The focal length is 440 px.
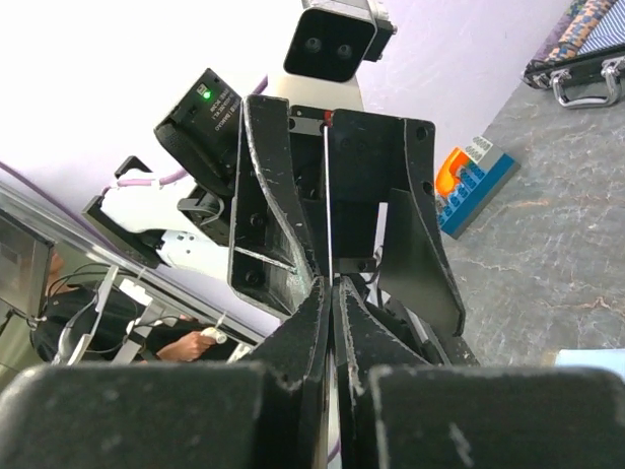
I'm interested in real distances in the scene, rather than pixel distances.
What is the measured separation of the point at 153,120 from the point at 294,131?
1.925ft

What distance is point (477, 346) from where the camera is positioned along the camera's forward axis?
1.383 ft

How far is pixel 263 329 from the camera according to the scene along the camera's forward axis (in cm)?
86.1

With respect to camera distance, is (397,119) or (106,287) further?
(106,287)

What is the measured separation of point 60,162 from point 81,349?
12.80 inches

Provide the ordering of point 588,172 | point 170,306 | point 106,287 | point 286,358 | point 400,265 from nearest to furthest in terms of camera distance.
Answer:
point 286,358 < point 400,265 < point 588,172 < point 106,287 < point 170,306

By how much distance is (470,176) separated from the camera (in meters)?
0.58

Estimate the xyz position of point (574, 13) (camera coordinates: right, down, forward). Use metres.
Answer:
(0.340, -0.286, 0.544)

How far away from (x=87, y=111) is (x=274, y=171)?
26.23 inches

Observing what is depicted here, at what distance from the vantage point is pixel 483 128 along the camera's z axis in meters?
0.72

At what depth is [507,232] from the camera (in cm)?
48.2

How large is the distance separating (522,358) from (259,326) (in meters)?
0.58

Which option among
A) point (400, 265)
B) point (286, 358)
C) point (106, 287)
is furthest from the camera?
point (106, 287)

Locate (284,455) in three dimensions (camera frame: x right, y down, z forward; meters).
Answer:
(-0.003, 0.024, 0.048)

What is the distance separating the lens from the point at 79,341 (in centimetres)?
65.5

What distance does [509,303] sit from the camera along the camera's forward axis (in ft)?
1.36

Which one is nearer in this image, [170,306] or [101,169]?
[101,169]

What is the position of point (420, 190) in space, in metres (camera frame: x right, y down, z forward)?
(0.057, -0.023, 0.228)

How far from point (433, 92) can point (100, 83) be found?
21.84 inches

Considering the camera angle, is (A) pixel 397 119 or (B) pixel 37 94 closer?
(A) pixel 397 119

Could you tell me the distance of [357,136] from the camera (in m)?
0.24

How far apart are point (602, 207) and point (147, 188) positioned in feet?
1.44

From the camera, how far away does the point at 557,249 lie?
0.40 m
